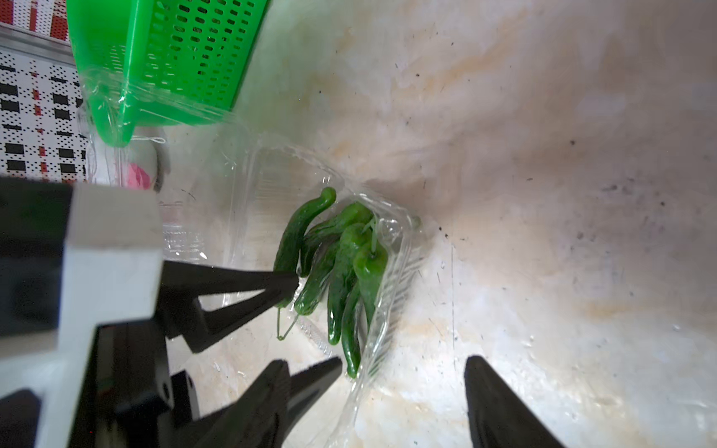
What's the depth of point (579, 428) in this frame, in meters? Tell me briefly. Seen from the camera, point (579, 428) lies at a depth of 0.132 meters.
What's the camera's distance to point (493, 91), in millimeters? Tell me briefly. Point (493, 91) sits 149 millimeters from the camera.
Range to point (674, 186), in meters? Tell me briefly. Point (674, 186) is at a depth of 0.108 meters.
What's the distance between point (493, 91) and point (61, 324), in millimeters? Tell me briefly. Straight-line distance, point (493, 91) to point (61, 324): 193 millimeters.
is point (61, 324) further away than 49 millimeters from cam yes
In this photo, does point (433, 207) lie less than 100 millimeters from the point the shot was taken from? no
